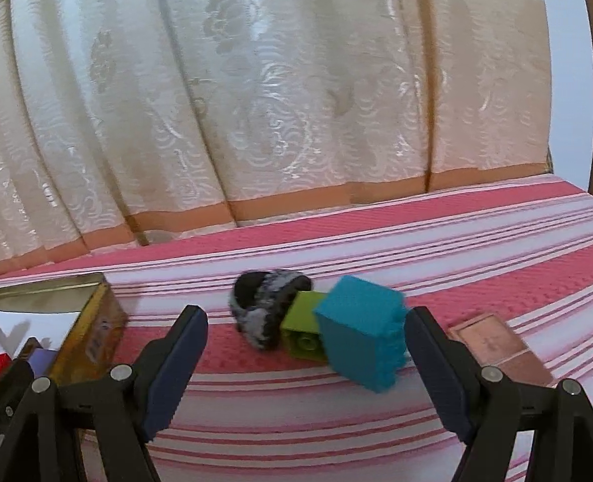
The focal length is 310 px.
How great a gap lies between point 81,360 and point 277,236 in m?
0.25

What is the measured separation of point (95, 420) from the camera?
5.2 centimetres

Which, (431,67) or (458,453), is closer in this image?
(458,453)

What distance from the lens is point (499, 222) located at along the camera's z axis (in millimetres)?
302

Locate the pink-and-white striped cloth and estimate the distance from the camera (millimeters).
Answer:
(302, 474), 130 millimeters

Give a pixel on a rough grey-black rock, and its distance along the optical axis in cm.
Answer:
(266, 308), 21.7 cm

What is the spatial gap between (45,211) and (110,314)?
27.2cm

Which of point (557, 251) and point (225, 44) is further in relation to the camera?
point (225, 44)

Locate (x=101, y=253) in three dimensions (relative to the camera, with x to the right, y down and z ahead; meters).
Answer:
(-0.298, 0.021, 0.404)

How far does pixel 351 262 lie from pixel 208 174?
0.20 metres

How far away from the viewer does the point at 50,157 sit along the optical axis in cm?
30.6

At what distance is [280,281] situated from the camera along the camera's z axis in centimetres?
24.0

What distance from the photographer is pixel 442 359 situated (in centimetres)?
7.8

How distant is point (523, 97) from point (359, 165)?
27.6 centimetres

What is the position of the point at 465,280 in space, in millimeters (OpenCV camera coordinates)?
(146, 36, 238)

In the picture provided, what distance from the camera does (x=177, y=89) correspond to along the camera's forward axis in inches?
12.06

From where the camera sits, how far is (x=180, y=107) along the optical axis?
31.6cm

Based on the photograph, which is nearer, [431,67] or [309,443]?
[309,443]

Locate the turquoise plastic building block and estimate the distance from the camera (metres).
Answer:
[364,338], 0.141 metres

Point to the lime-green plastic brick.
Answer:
(304, 326)

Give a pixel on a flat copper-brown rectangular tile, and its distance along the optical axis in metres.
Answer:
[497, 348], 0.153 metres

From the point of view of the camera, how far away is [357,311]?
5.88 inches
